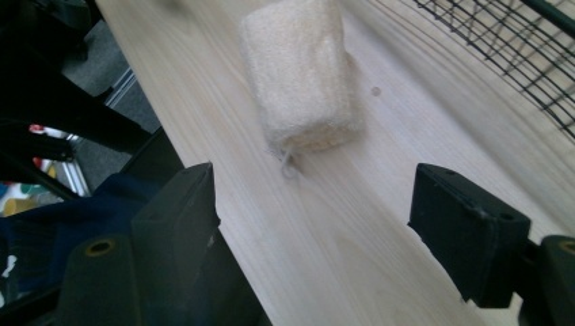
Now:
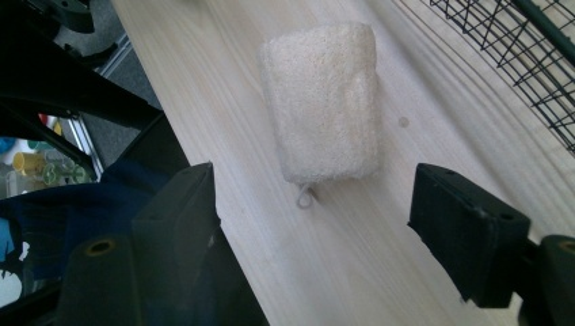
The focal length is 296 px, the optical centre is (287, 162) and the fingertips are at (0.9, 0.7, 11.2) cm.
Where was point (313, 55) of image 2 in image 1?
[285, 20]
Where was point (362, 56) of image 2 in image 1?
[329, 21]
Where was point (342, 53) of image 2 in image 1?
[310, 18]
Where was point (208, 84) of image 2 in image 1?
[195, 82]
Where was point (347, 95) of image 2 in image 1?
[317, 54]
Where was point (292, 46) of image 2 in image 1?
[265, 16]
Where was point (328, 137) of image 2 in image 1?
[302, 89]
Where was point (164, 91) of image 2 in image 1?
[155, 94]
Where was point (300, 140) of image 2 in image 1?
[277, 96]
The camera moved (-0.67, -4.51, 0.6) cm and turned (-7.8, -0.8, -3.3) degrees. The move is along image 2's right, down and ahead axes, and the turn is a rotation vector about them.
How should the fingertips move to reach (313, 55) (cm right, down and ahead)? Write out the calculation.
Same point in image 1: (285, 20)
Lens distortion: small
With the camera's turn undone = (285, 20) rotated by (7.8, 0.8, 3.3) degrees = (299, -33)
Parallax in y = -33 − 55 = -88 px
Pixels from centre = -33 − 162 = -195 px
Depth = (focal length × move down − pixels from centre × move ahead) ÷ parallax = (296 × (-4.51) − (-195) × 0.6) ÷ (-88) = (-1334.96 − (-117)) ÷ (-88) = -1217.96 ÷ (-88) = 13.8 cm
Right of the camera = (x − centre x) × depth ÷ focal length = (313 − 287) × 13.8 ÷ 296 = 1.2 cm
Down from the camera = (y − centre y) × depth ÷ focal length = (55 − 162) × 13.8 ÷ 296 = -5.0 cm
From the fingertips = (right, down, depth) − fingertips = (1.2, -5.0, 13.8) − (0.9, 0.7, 11.2) = (0.3, -5.7, 2.6) cm
Would closing now pinch that exact spot? no
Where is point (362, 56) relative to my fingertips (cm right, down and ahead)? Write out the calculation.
Same point in image 1: (329, 21)
Lens distortion: small
With the camera's turn undone = (329, 21) rotated by (7.8, 0.8, 3.3) degrees = (347, -30)
Parallax in y = -30 − 56 = -86 px
Pixels from centre = -30 − 162 = -192 px
Depth = (focal length × move down − pixels from centre × move ahead) ÷ parallax = (296 × (-4.51) − (-192) × 0.6) ÷ (-86) = (-1334.96 − (-115.2)) ÷ (-86) = -1219.76 ÷ (-86) = 14.2 cm
Right of the camera = (x − centre x) × depth ÷ focal length = (362 − 287) × 14.2 ÷ 296 = 3.6 cm
Down from the camera = (y − centre y) × depth ÷ focal length = (56 − 162) × 14.2 ÷ 296 = -5.1 cm
From the fingertips = (right, down, depth) − fingertips = (3.6, -5.1, 14.2) − (0.9, 0.7, 11.2) = (2.7, -5.8, 3.0) cm
Would closing now pinch that exact spot? no
